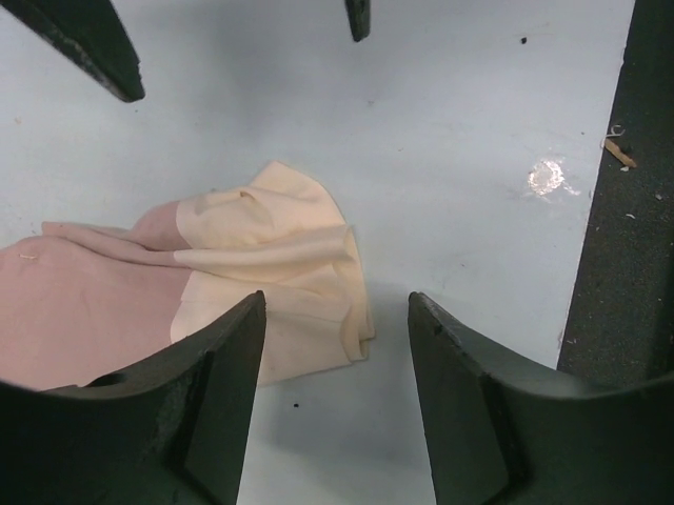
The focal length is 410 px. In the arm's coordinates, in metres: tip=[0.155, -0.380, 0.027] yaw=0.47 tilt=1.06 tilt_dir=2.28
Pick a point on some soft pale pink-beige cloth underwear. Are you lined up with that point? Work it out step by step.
Soft pale pink-beige cloth underwear: at (97, 299)
Going straight down, the gripper lands at: (342, 304)
Gap right in the picture ≈ -0.126 m
Gap up in the picture ≈ 0.004 m
Picture right, in the arm's axes = (cos(yaw), sin(yaw)) = (cos(0.47), sin(0.47)) = (0.892, 0.453)
Picture up, in the arm's axes = (-sin(yaw), cos(yaw)) = (-0.453, 0.892)
Move = gap right × picture right + gap up × picture up = -0.126 × (0.892, 0.453) + 0.004 × (-0.453, 0.892) = (-0.114, -0.054) m
New position = tip + move = (0.155, -0.380) + (-0.114, -0.054) = (0.041, -0.434) m
Distance to move = √((-0.114)² + (-0.054)²) = 0.126 m
Lined up (within 0.02 m)? 0.126 ≥ 0.02, so no
